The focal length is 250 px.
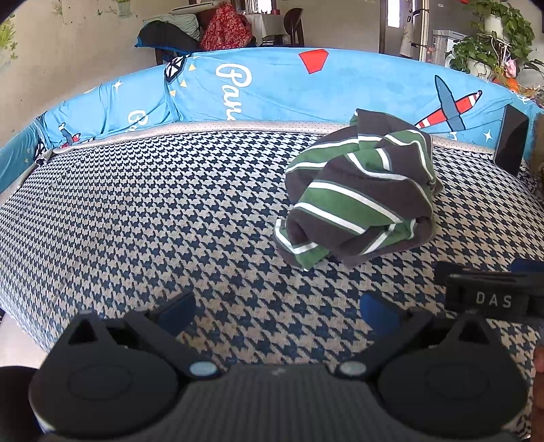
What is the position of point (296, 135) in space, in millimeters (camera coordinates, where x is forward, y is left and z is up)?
(480, -37, 198)

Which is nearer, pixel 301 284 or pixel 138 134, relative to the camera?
pixel 301 284

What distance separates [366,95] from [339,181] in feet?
1.124

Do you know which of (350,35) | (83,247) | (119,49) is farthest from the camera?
(350,35)

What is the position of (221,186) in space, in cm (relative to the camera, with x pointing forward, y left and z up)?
(38.6, 8.8, 7.5)

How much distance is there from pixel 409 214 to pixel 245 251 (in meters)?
0.190

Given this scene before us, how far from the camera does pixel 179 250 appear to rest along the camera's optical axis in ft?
1.019

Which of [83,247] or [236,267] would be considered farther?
[83,247]

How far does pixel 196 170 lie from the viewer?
0.425 meters

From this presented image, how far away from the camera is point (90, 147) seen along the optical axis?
592 mm

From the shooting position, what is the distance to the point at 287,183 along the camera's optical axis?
0.302 metres

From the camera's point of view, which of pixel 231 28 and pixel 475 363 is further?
pixel 231 28

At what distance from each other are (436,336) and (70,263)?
45.3cm

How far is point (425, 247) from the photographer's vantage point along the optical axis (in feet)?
0.901

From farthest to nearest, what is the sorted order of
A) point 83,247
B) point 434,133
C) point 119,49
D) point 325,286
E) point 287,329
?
point 119,49, point 434,133, point 83,247, point 325,286, point 287,329

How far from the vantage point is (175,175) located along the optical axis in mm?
424

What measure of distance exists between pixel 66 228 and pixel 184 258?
304mm

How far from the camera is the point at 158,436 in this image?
0.112ft

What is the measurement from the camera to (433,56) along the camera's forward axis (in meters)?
1.430

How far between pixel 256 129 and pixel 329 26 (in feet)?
13.022

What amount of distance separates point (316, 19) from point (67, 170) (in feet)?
13.525

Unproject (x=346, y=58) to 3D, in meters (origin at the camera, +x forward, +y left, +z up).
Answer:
(0.421, -0.144, 0.366)

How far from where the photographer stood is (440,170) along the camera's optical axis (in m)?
0.373
